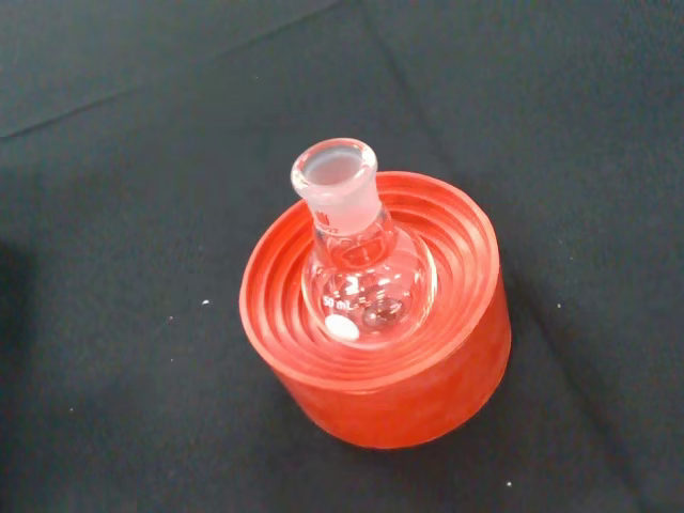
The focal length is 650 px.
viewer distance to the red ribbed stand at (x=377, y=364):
22 centimeters
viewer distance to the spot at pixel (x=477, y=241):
23 centimeters
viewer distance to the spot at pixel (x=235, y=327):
30 centimeters
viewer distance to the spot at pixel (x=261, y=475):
25 centimeters
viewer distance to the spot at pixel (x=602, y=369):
24 centimeters
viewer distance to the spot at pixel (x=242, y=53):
43 centimeters
